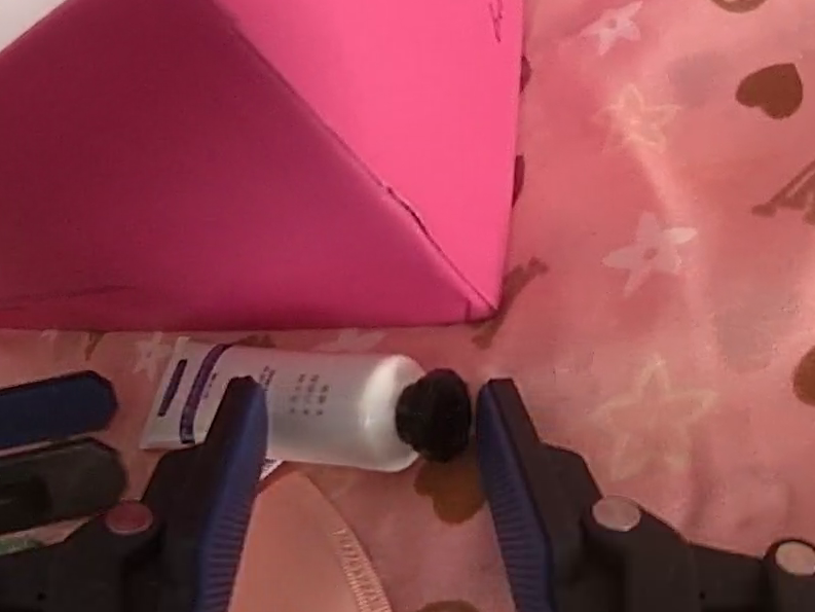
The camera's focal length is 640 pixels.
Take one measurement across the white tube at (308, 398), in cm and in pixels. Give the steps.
Actual span ~ 2.4 cm
Edge pixels: (303, 462), (313, 352)
Span in pixels = sqrt((313 - 303)**2 + (462 - 352)**2) = 110 px
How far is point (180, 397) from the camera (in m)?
0.166
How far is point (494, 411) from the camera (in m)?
0.106
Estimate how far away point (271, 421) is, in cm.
13.3
